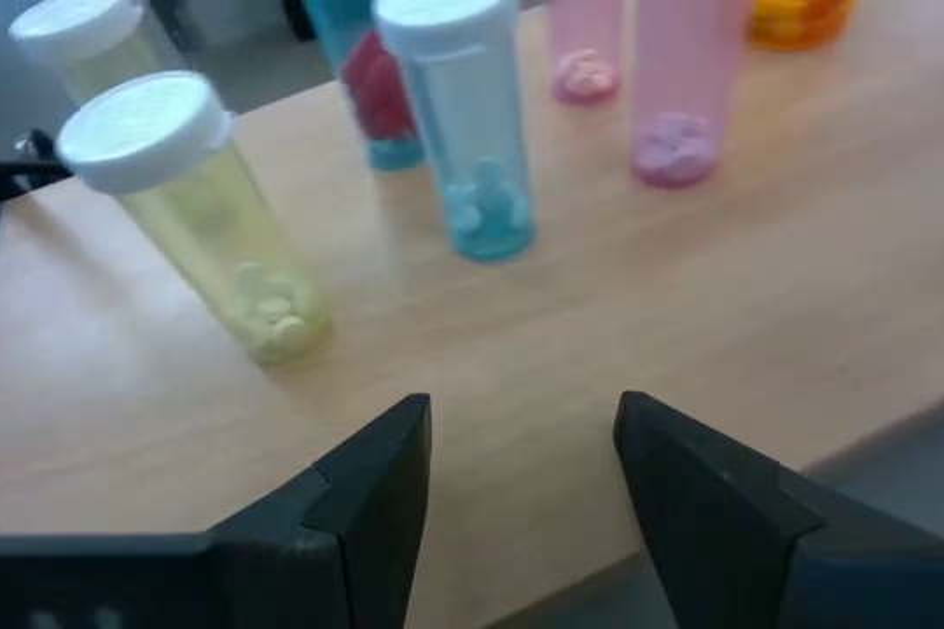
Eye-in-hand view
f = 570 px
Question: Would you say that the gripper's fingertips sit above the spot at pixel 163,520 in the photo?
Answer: Yes.

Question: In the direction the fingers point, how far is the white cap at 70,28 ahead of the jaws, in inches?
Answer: Around 1.6 in forward.

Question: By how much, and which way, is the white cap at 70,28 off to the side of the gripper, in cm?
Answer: Looks like 9.9 cm left.

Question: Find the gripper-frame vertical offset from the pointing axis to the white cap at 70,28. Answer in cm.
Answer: Go 7.3 cm up.

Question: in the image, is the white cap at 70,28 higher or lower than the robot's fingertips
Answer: The white cap at 70,28 is higher in the image.

